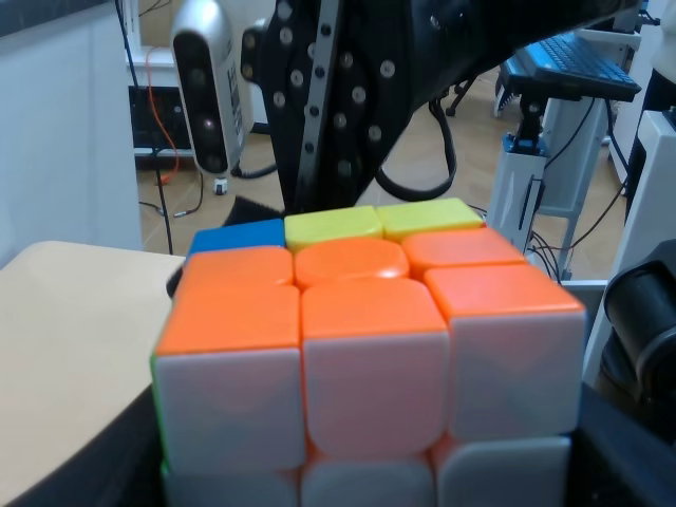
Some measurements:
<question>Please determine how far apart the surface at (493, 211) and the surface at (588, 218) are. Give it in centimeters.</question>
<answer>157 centimeters</answer>
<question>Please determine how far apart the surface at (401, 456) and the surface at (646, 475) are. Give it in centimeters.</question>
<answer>3 centimeters</answer>
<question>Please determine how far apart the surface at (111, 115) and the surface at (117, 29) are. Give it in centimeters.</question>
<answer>15 centimeters</answer>
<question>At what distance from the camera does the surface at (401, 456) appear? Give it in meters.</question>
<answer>0.08 meters</answer>
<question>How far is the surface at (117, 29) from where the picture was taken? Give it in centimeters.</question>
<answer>115 centimeters</answer>
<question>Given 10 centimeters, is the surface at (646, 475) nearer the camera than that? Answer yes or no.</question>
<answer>Yes</answer>
